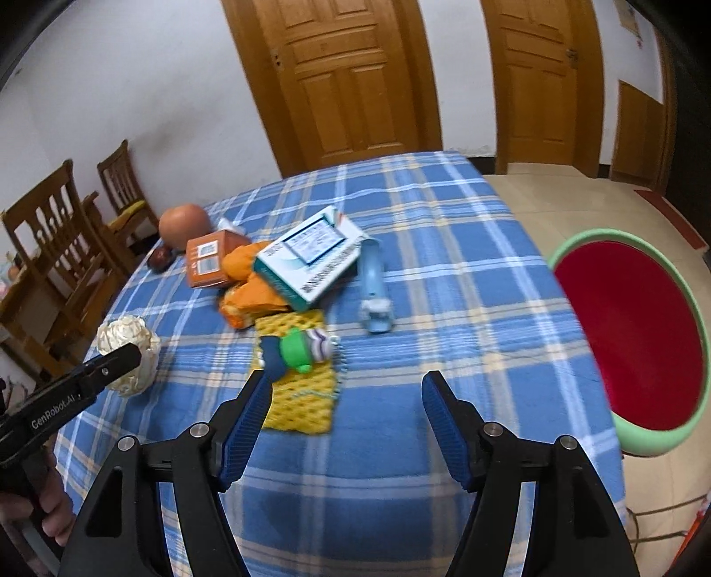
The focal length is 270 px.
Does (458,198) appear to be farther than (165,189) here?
No

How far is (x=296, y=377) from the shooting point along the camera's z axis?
0.506 ft

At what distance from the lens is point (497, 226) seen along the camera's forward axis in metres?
0.22

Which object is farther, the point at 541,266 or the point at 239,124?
the point at 239,124

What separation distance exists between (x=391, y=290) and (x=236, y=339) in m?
0.12

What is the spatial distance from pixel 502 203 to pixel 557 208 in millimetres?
1348

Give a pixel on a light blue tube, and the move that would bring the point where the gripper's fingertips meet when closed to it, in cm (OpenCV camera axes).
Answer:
[375, 293], offset (1.7, -4.4, 5.6)

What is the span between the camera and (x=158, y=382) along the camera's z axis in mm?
188

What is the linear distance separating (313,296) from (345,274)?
2.29 inches

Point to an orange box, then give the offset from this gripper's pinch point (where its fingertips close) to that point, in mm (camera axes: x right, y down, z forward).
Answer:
(208, 262), offset (-116, -71, 72)

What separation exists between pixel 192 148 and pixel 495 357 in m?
1.83

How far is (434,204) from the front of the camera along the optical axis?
26.5 centimetres

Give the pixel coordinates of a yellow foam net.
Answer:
(301, 390)

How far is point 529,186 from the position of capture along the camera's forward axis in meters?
1.27

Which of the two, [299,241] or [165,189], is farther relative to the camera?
[165,189]

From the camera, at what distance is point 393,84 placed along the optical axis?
1.22 m

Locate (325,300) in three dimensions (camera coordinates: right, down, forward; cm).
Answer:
(-1.8, -0.3, 20.7)

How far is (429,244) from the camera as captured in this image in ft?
0.74

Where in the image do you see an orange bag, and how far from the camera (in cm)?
[249,284], 18.6 cm

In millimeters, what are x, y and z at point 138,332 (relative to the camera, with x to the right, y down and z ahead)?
(-160, 21, 163)

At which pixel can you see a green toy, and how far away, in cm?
[299,347], 15.0 cm

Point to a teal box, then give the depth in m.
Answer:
(310,257), 0.186 m

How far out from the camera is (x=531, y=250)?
193 mm
